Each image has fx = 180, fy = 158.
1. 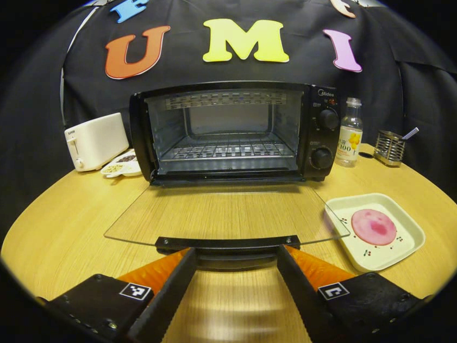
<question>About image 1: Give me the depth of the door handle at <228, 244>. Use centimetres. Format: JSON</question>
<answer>{"value_cm": 15.3}</answer>
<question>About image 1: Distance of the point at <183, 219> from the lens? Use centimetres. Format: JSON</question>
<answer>{"value_cm": 23.6}</answer>
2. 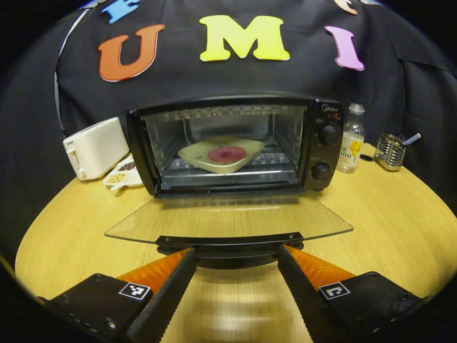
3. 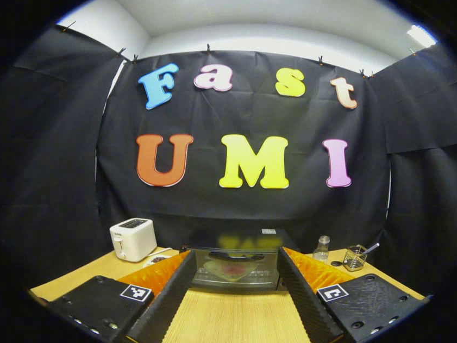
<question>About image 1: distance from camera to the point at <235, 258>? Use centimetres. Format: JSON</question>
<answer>{"value_cm": 14.5}</answer>
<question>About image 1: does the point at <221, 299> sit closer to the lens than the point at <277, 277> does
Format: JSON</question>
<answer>{"value": true}</answer>
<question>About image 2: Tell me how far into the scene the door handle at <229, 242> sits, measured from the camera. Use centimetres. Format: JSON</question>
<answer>{"value_cm": 14.9}</answer>
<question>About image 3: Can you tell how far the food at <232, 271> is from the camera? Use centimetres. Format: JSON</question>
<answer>{"value_cm": 42.0}</answer>
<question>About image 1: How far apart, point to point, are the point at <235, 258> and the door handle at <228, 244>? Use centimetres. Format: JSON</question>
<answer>{"value_cm": 1.7}</answer>
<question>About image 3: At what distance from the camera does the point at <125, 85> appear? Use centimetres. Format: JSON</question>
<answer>{"value_cm": 86.2}</answer>
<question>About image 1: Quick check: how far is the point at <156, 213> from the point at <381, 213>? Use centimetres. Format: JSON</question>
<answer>{"value_cm": 36.5}</answer>
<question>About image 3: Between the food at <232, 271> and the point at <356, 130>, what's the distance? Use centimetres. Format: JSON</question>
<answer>{"value_cm": 102.9}</answer>
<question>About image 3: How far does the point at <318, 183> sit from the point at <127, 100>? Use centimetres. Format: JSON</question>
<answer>{"value_cm": 123.1}</answer>
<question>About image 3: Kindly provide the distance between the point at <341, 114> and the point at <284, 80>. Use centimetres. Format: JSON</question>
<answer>{"value_cm": 41.6}</answer>
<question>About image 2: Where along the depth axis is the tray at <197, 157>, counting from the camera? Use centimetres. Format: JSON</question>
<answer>{"value_cm": 34.0}</answer>
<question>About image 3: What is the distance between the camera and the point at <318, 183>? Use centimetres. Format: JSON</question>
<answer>{"value_cm": 79.7}</answer>
